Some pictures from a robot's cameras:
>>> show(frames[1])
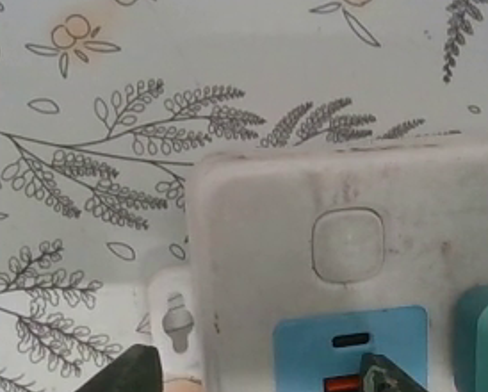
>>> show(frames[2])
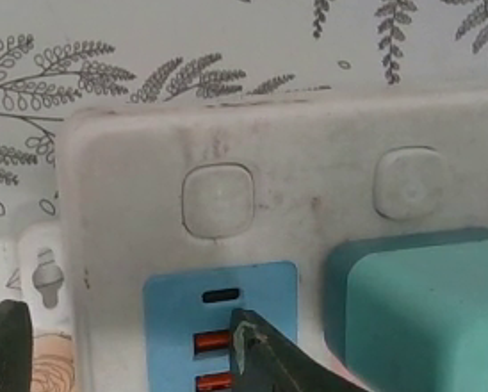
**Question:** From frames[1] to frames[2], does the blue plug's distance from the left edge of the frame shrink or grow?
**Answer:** shrink

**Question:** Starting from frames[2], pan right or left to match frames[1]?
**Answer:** left

